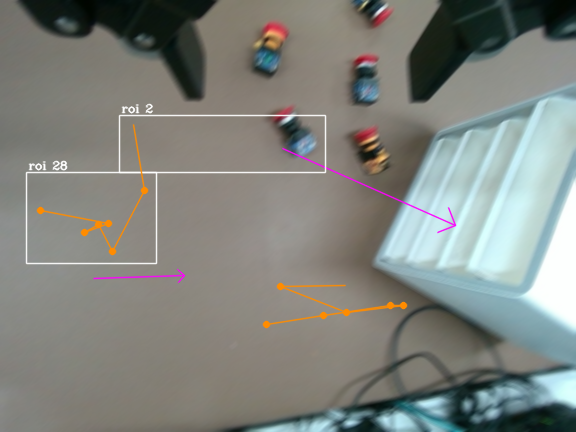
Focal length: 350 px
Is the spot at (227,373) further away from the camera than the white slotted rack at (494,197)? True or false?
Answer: True.
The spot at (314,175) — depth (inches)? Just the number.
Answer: 23.2
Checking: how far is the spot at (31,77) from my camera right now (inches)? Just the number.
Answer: 18.6
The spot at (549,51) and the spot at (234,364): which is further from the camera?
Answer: spot at (549,51)
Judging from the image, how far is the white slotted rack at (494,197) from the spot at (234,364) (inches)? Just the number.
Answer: 17.5
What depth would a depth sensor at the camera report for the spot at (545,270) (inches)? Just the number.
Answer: 13.8
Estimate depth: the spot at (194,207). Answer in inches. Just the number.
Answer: 20.9
